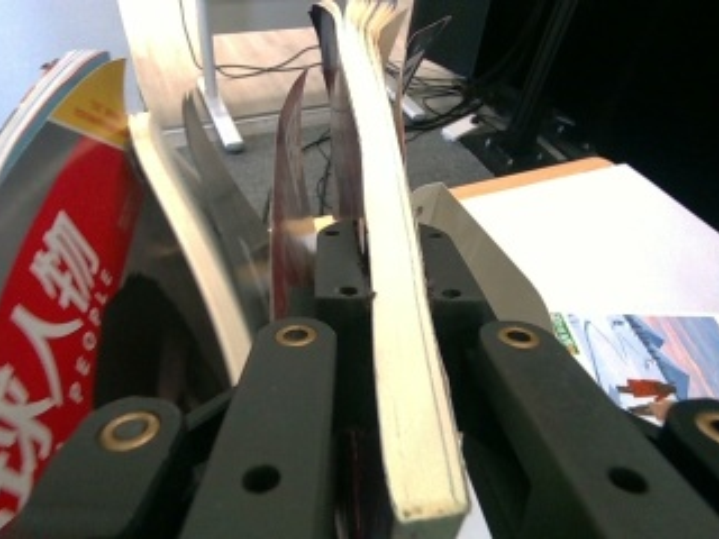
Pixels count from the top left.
Give the depth of the spot located at x=19, y=371 relative to the camera. In inches, please.

Approx. 5.0 inches.

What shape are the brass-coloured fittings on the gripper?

round rings

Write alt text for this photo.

A black gripper surrounds the pale page edge of an upright book, with a red-and-grey magazine to the left and a white surface to the right.

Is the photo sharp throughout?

no, parts are blurry

If you stretched a string from the spot located at x=19, y=371 straight to the point at x=95, y=263, how long would it be, in inches?

Approx. 2.3 inches.

Tell me: the point at x=636, y=290 or the point at x=120, y=315, which is nearer the camera?

The point at x=120, y=315.

Along the viewing direction, how far away is the point at x=677, y=241, in inches?

Approx. 23.2 inches.

